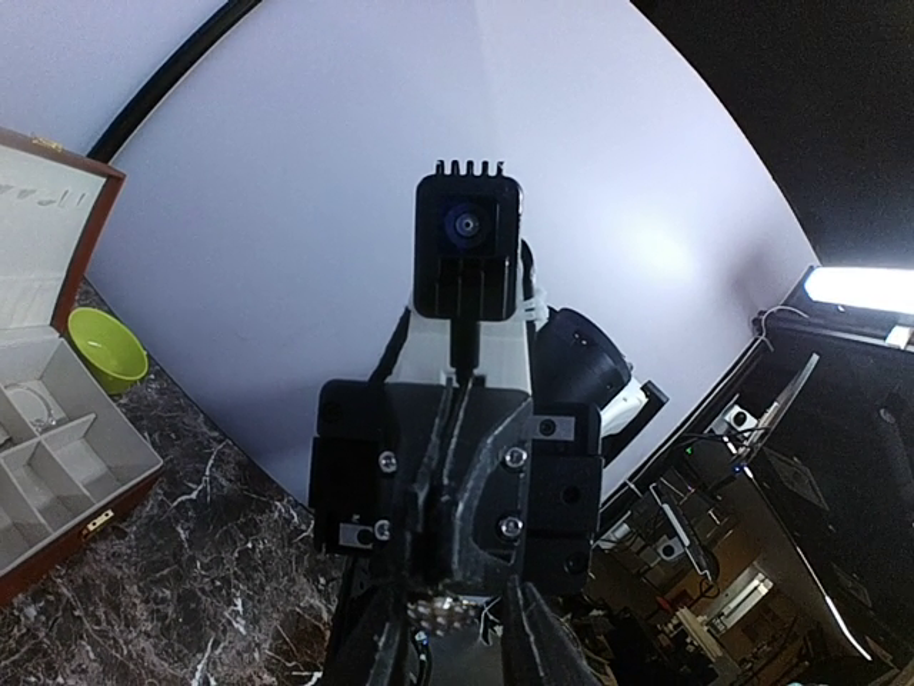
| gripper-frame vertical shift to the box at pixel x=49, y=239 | 4 cm up |
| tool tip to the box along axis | 27 cm |
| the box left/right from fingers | 35 cm left |
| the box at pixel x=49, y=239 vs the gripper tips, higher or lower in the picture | higher |
